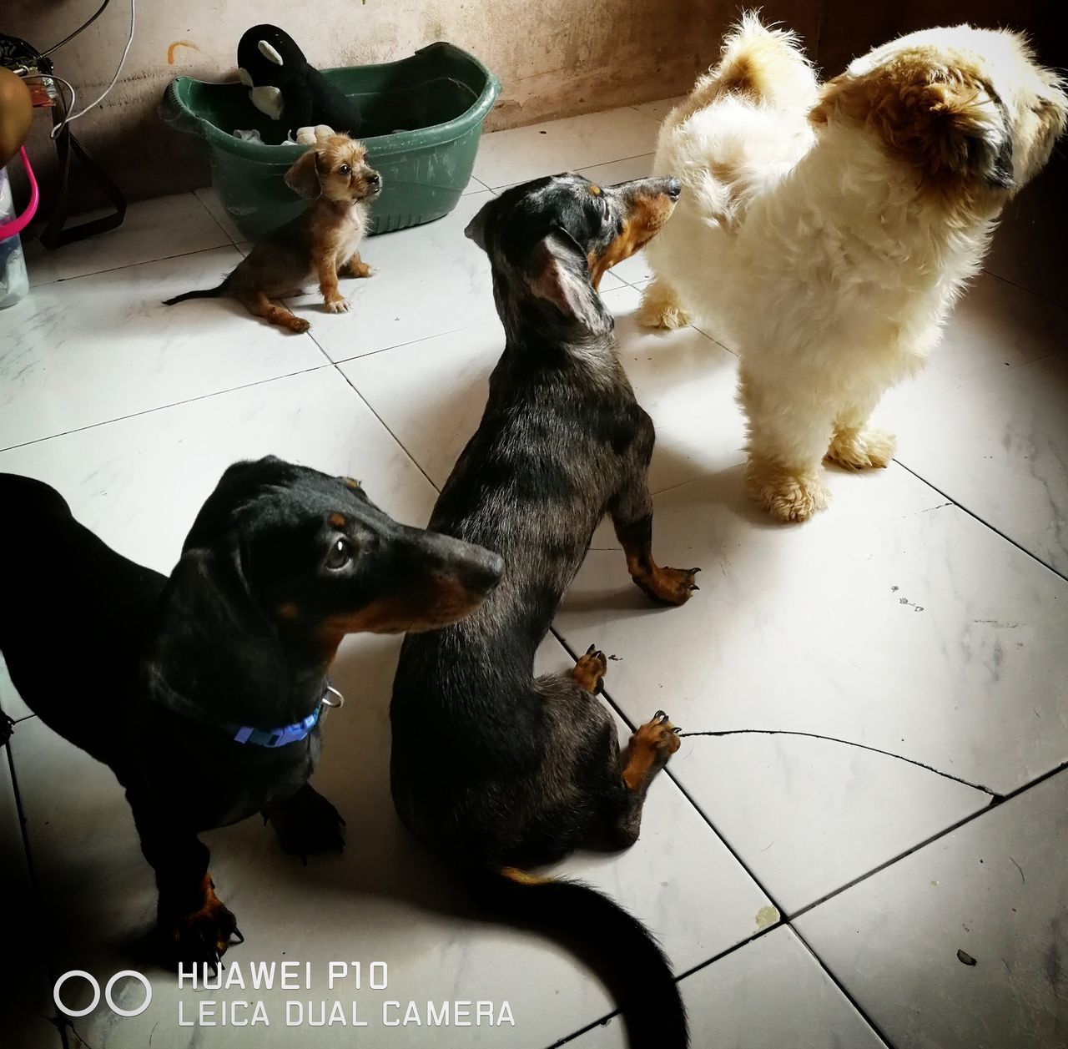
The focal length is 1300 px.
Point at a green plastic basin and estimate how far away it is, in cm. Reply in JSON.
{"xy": [393, 136], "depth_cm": 175.5}
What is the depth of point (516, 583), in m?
1.155
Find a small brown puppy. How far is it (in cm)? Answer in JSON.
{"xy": [309, 236], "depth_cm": 168.2}
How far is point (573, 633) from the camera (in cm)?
133.2
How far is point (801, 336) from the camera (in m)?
1.373
